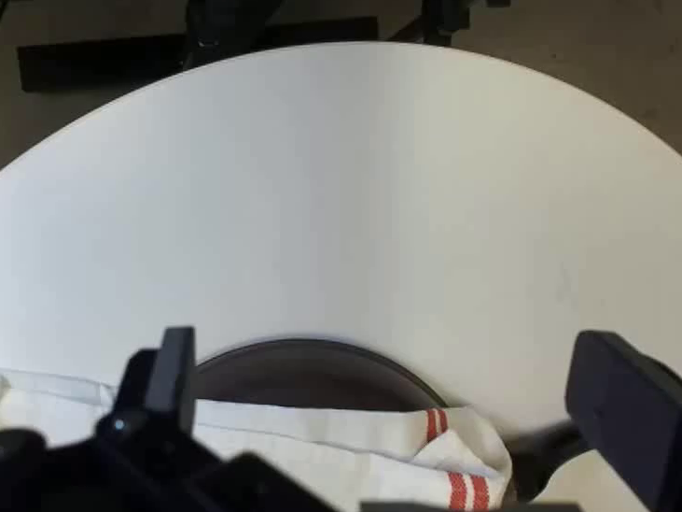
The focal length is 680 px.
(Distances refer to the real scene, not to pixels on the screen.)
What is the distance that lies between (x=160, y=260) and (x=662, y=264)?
420 millimetres

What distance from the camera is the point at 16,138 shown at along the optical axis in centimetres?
125.1

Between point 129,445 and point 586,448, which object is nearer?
point 129,445

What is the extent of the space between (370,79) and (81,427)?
337 millimetres

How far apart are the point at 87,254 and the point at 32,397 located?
0.110 meters

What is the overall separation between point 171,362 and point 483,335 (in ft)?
1.525

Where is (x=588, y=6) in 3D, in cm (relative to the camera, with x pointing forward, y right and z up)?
(165.7, 55.0, 56.3)

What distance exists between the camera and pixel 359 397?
0.530 meters

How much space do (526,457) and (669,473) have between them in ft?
1.557

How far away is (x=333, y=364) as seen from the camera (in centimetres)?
52.6

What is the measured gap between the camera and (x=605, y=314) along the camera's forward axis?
1.984 feet

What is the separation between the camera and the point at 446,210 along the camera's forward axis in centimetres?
55.9

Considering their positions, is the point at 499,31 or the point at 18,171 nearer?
the point at 18,171

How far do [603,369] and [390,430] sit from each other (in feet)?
1.155

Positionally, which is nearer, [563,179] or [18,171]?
[18,171]

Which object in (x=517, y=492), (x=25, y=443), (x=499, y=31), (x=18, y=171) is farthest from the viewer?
(x=499, y=31)

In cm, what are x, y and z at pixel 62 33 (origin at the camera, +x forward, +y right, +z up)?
(127.2, -53.3, 42.8)

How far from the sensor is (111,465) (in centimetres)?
10.3

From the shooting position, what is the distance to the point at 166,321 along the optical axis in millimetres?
496

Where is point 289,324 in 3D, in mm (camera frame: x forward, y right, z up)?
(525, -40, -53)

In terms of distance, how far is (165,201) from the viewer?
49.4cm

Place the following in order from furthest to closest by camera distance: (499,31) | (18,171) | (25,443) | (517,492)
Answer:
(499,31), (517,492), (18,171), (25,443)

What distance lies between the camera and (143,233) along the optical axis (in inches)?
19.30
